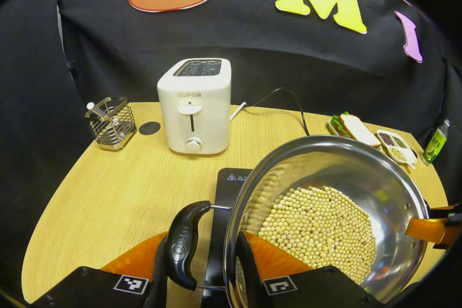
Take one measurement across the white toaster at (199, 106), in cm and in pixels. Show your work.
Actual size ≈ 10.9 cm
Endpoints: (161, 106), (229, 106)
Size in pixels = 229 - 161 = 68 px
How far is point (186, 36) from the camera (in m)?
0.428
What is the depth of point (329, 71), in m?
0.457
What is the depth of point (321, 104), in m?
0.546
